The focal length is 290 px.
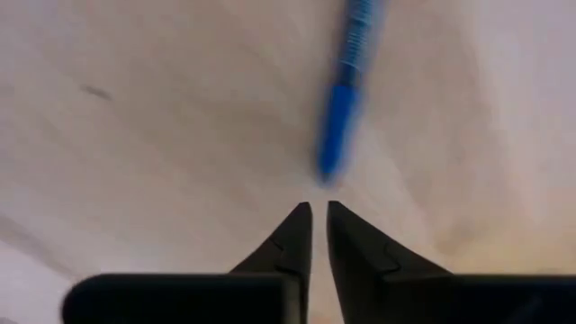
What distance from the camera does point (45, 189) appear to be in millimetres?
113

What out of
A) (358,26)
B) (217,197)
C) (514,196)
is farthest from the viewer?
(514,196)

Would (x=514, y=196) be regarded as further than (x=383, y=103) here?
Yes

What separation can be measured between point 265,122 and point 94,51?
0.205ft

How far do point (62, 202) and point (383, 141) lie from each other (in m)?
0.14

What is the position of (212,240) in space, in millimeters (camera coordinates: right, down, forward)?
(-37, 38, 141)

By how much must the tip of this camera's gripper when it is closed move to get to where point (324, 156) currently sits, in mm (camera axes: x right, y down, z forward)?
(5, -21, 18)

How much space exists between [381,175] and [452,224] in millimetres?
64

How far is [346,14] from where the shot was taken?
0.10m

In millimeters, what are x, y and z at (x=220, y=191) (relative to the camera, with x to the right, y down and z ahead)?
(-30, 12, 129)

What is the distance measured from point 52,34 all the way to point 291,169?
0.10 m

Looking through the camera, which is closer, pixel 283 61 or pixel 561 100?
pixel 283 61

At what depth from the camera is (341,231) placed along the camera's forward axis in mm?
83

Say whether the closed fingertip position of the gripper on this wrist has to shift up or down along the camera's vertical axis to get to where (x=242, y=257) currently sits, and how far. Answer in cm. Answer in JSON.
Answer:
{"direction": "down", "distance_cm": 3.0}

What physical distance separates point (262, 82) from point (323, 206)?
0.222 ft

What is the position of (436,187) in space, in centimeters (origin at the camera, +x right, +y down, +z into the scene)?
(7.8, 1.3, 15.2)

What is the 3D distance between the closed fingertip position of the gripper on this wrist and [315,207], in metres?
0.03

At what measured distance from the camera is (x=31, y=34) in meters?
0.09

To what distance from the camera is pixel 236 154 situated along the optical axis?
0.12 metres

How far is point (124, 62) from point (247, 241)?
94 mm

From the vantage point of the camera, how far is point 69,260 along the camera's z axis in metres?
0.13

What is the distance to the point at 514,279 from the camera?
3.5 centimetres

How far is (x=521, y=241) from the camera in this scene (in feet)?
0.62

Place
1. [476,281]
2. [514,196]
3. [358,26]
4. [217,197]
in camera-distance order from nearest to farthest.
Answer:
[476,281] → [358,26] → [217,197] → [514,196]

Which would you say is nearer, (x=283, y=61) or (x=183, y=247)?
(x=283, y=61)

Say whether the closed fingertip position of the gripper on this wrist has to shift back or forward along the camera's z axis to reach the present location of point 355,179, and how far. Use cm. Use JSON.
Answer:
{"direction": "forward", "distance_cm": 3.0}

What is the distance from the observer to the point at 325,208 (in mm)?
145
